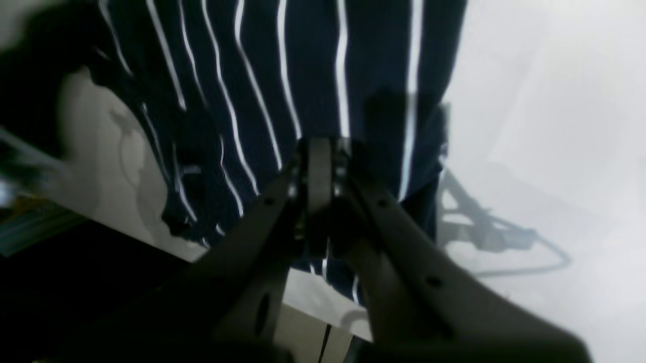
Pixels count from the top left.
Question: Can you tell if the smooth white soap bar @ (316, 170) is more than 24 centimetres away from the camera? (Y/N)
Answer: There isn't a smooth white soap bar in this view.

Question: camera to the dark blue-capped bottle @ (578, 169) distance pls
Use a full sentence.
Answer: I don't see a dark blue-capped bottle.

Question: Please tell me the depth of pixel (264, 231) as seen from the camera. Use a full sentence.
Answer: Pixel (264, 231) lies at roughly 7.1 centimetres from the camera.

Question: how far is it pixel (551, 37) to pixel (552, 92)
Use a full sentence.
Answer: Pixel (552, 92) lies at a distance from pixel (551, 37) of about 2.6 centimetres.

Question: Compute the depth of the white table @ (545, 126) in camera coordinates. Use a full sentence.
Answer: Looking through the camera, the white table @ (545, 126) is about 14.6 centimetres away.

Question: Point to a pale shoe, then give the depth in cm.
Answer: No pale shoe in view, so I can't say.

